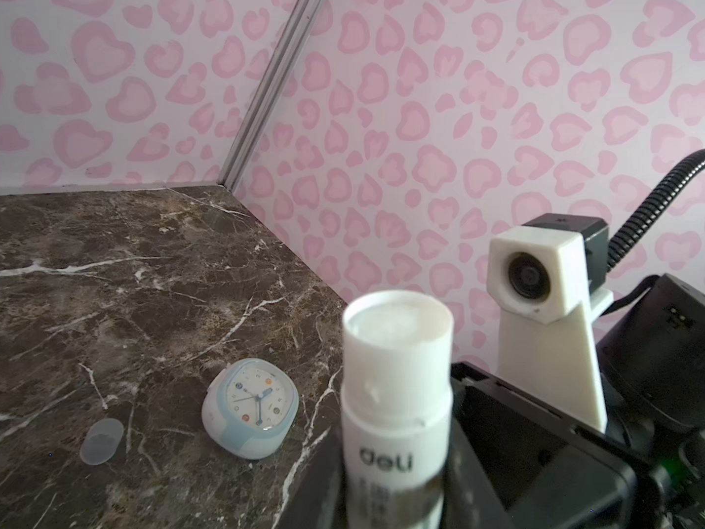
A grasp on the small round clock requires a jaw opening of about 9.6 cm.
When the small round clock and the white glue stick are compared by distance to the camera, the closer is the white glue stick.
